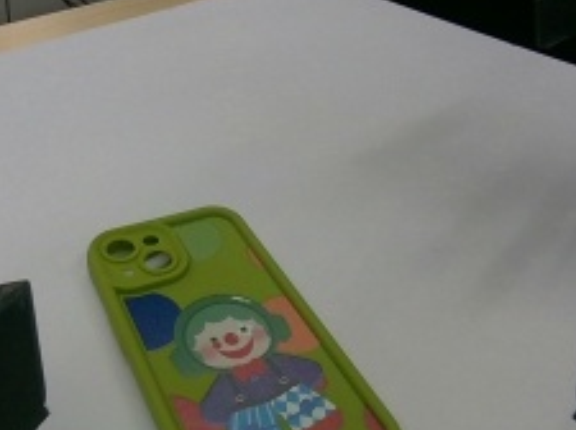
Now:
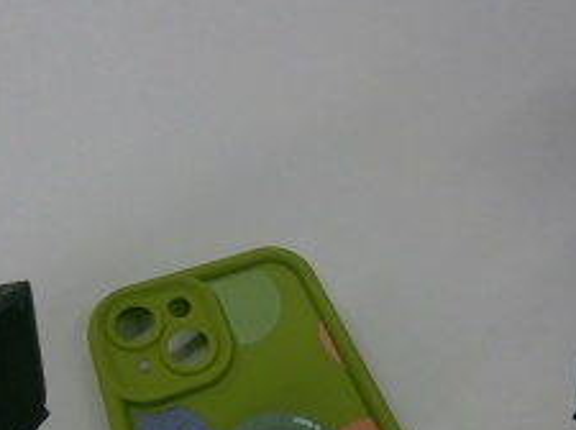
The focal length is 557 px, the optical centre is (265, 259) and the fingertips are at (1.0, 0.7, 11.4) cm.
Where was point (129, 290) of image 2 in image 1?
[115, 230]
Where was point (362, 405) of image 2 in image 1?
[278, 289]
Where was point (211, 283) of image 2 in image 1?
[174, 228]
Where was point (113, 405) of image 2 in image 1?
[108, 294]
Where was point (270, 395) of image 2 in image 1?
[215, 285]
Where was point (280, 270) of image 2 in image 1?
[220, 220]
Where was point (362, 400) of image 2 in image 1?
[278, 287]
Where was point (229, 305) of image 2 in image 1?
[186, 239]
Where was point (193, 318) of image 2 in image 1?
[160, 246]
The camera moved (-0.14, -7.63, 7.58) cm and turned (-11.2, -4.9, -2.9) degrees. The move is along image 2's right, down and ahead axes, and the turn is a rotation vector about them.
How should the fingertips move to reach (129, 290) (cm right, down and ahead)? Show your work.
Same point in image 1: (115, 230)
Lens distortion: small
With the camera's turn undone = (115, 230) rotated by (11.2, 4.9, 2.9) degrees = (166, 113)
Parallax in y = 113 - 290 = -177 px
Pixels from centre = 113 - 259 = -146 px
Depth = (focal length * move down - pixels from centre * move ahead) / parallax = (557 * (-7.63) - (-146) * 7.58) / (-177) = (-4249.91 - (-1106.68)) / (-177) = -3143.23 / (-177) = 17.8 cm
Right of the camera = (x - centre x) * depth / focal length = (129 - 265) * 17.8 / 557 = -4.3 cm
Down from the camera = (y - centre y) * depth / focal length = (290 - 259) * 17.8 / 557 = 1.0 cm
From the fingertips = (right, down, depth) - fingertips = (-4.3, 1.0, 17.8) - (1.0, 0.7, 11.4) = (-5.3, 0.3, 6.4) cm
Is that point where the fingertips would close? no
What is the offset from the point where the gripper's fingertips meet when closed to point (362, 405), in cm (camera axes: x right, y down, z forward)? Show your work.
Same point in image 1: (278, 289)
Lens distortion: small
With the camera's turn undone = (278, 289) rotated by (11.2, 4.9, 2.9) degrees = (328, 181)
Parallax in y = 181 - 405 = -224 px
Pixels from centre = 181 - 259 = -78 px
Depth = (focal length * move down - pixels from centre * move ahead) / parallax = (557 * (-7.63) - (-78) * 7.58) / (-224) = (-4249.91 - (-591.24)) / (-224) = -3658.67 / (-224) = 16.3 cm
Right of the camera = (x - centre x) * depth / focal length = (362 - 265) * 16.3 / 557 = 2.8 cm
Down from the camera = (y - centre y) * depth / focal length = (405 - 259) * 16.3 / 557 = 4.3 cm
From the fingertips = (right, down, depth) - fingertips = (2.8, 4.3, 16.3) - (1.0, 0.7, 11.4) = (1.8, 3.6, 4.9) cm
Is that point where the fingertips would close? no
